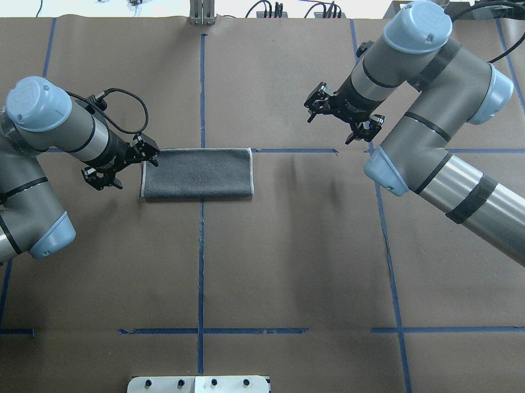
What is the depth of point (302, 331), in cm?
75.9
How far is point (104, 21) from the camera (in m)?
1.032
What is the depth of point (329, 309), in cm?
77.2
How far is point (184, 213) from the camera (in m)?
0.846
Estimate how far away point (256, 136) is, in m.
0.910
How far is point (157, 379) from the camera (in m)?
0.714
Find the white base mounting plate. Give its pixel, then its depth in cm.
(167, 383), 70.6 cm
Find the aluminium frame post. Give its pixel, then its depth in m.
(202, 12), 0.990 m
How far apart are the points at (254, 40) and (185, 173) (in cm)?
43.2
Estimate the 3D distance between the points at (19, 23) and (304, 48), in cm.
76.4
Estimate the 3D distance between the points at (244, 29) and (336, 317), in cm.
75.8
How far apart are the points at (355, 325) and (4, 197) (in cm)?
67.7
